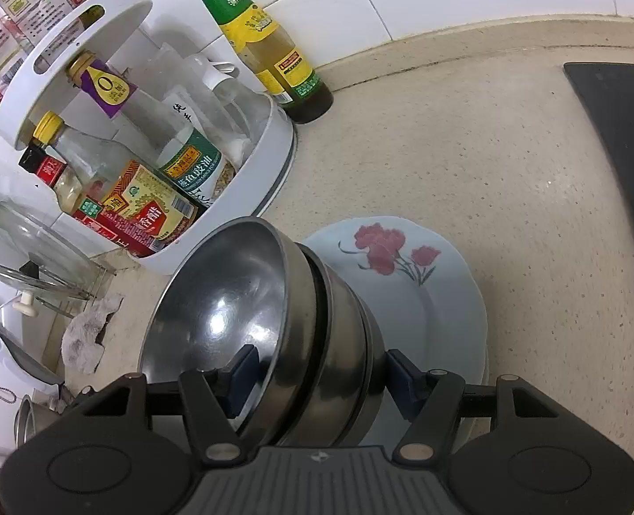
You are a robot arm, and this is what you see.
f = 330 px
What distance separates the spot at (318, 399) from the camera in cm? Answer in a sentence. Answer: The camera is separated from the spot at (318, 399) by 9.3 cm.
What distance separates the spot at (465, 272) from the camera in cm? Answer in a sentence. Answer: The camera is separated from the spot at (465, 272) by 17.4 cm.
What distance separates the spot at (222, 385) from the camera in cm? Answer in a sentence. Answer: The camera is separated from the spot at (222, 385) by 9.7 cm.
What distance separates the spot at (74, 134) from the camera in cm? Answer in a sentence. Answer: The camera is separated from the spot at (74, 134) by 24.9 cm.
What distance separates the spot at (178, 393) from the camera in cm? Answer in a sentence. Answer: The camera is separated from the spot at (178, 393) by 8.6 cm.
What distance separates the spot at (312, 320) from the camera in cm? Answer in a sentence. Answer: The camera is separated from the spot at (312, 320) by 9.9 cm.
For this image, determine the depth of the spot at (286, 110). (Unit: cm) Answer in a sentence. Answer: The spot at (286, 110) lies at roughly 42.5 cm from the camera.
